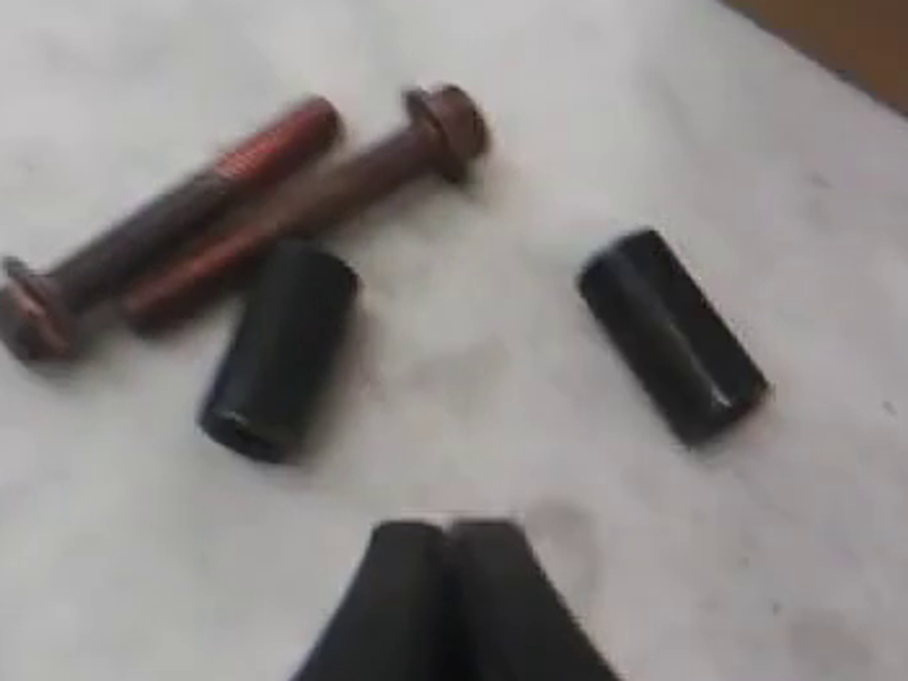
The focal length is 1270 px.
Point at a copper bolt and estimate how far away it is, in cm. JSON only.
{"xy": [446, 135], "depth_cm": 23.1}
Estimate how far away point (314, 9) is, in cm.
26.2
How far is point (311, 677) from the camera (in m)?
0.088
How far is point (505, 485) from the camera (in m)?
0.218
